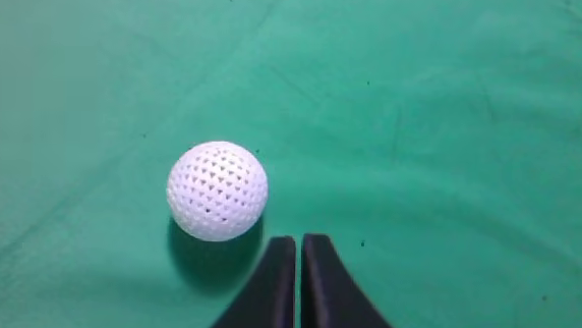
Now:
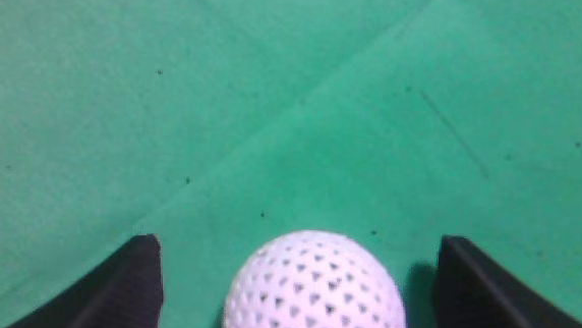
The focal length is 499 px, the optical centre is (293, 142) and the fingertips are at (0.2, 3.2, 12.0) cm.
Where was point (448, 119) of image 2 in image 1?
[289, 79]
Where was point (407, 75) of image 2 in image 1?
[261, 58]
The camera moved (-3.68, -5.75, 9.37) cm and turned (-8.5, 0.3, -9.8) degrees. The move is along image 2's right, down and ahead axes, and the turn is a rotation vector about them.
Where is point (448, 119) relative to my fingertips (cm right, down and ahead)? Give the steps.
In image 1: (289, 79)
Lens distortion: small
Corrected for the turn = (289, 79) rotated by (8.5, -0.3, 9.8) degrees = (304, 2)
Disparity in x = 304 - 448 = -144 px
Pixels from centre = 304 - 293 = 11 px
Depth = (focal length · move right - pixels from centre · move ahead) / disparity = (499 · (-3.68) - 11 · 9.37) / (-144) = (-1836.32 - 103.07) / (-144) = -1939.39 / (-144) = 13.5 cm
Right of the camera = (x - centre x) · depth / focal length = (448 - 293) · 13.5 / 499 = 4.2 cm
Down from the camera = (y - centre y) · depth / focal length = (119 - 142) · 13.5 / 499 = -0.6 cm
Offset = (right, down, depth) - fingertips = (4.2, -0.6, 13.5) - (0.2, 3.2, 12.0) = (4.0, -3.8, 1.5) cm
Would the fingertips close on that exact spot? no
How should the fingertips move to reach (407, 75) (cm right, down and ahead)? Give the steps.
In image 1: (261, 58)
Lens distortion: small
Corrected for the turn = (261, 58) rotated by (8.5, -0.3, 9.8) degrees = (279, -25)
Disparity in x = 279 - 407 = -128 px
Pixels from centre = 279 - 293 = -14 px
Depth = (focal length · move right - pixels from centre · move ahead) / disparity = (499 · (-3.68) - (-14) · 9.37) / (-128) = (-1836.32 - (-131.18)) / (-128) = -1705.14 / (-128) = 13.3 cm
Right of the camera = (x - centre x) · depth / focal length = (407 - 293) · 13.3 / 499 = 3.0 cm
Down from the camera = (y - centre y) · depth / focal length = (75 - 142) · 13.3 / 499 = -1.8 cm
Offset = (right, down, depth) - fingertips = (3.0, -1.8, 13.3) - (0.2, 3.2, 12.0) = (2.8, -5.0, 1.3) cm
Would the fingertips close on that exact spot? no
